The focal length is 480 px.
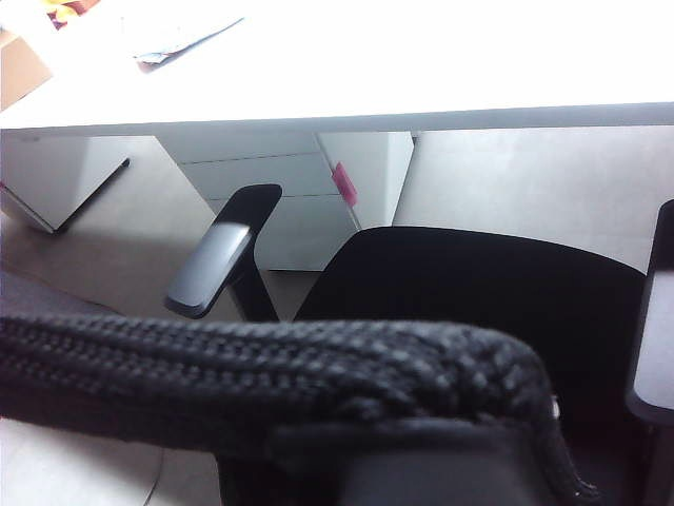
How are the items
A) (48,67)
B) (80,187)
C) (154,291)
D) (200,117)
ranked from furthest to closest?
1. (80,187)
2. (154,291)
3. (48,67)
4. (200,117)

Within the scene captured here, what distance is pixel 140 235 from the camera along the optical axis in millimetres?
2005

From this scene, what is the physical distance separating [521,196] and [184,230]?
49.86 inches

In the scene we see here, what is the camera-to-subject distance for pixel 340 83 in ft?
1.943

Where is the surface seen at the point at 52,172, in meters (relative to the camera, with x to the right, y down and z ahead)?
(-1.347, -0.366, 2.228)

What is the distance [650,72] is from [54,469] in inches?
67.27

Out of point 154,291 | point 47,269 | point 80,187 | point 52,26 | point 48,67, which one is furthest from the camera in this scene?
point 80,187

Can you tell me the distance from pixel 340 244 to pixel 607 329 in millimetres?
733

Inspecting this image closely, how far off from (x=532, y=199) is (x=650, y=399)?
1092 millimetres

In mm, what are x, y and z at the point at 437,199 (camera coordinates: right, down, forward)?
(299, -164, 1514)

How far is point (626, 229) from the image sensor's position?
1.231 meters

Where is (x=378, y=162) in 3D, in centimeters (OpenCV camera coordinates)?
(10.1, -25.1, 135.4)

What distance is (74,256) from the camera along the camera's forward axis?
6.793 feet

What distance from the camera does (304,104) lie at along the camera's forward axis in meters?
0.589

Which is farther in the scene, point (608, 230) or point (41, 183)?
point (41, 183)

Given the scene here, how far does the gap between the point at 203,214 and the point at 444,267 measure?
1.438m

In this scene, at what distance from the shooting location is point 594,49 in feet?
1.532

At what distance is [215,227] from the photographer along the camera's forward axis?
712mm

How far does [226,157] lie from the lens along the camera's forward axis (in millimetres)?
1133

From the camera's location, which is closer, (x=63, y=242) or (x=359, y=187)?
(x=359, y=187)

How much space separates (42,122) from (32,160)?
154.5 cm

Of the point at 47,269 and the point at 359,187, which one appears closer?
the point at 359,187

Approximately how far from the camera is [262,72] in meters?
0.687
